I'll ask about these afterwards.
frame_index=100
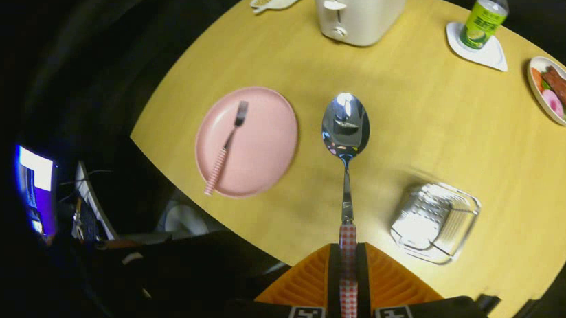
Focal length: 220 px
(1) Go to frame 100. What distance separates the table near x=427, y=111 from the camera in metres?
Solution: That's 0.30 m.
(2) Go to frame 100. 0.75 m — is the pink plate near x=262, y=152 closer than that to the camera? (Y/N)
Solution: Y
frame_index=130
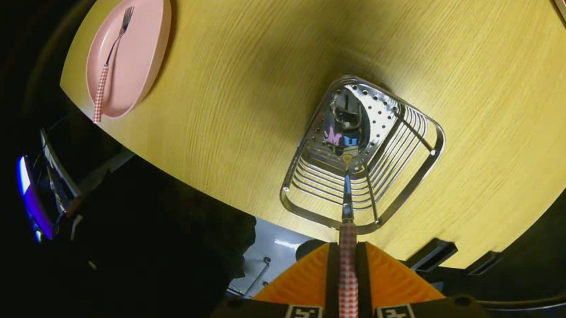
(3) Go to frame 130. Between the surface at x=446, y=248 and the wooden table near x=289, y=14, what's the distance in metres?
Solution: About 0.41 m.
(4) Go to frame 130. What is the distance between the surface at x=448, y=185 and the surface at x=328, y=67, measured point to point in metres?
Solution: The distance is about 0.20 m.
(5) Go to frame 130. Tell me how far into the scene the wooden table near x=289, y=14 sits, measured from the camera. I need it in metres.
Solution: Maybe 0.17 m.
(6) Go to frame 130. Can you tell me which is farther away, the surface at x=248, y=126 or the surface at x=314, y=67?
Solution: The more distant is the surface at x=248, y=126.
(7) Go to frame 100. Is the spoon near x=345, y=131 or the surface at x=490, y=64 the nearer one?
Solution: Pretty sure it's the spoon near x=345, y=131.
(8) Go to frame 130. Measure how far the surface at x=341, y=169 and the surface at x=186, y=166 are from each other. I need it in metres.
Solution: Just about 0.20 m.
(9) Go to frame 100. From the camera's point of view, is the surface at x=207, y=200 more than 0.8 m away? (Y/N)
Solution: N
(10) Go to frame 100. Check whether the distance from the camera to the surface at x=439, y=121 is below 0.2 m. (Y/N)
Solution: N
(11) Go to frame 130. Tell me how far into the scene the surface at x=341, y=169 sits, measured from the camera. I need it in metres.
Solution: It's about 0.23 m away.
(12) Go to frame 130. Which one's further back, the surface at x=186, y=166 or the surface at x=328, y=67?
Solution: That's the surface at x=186, y=166.
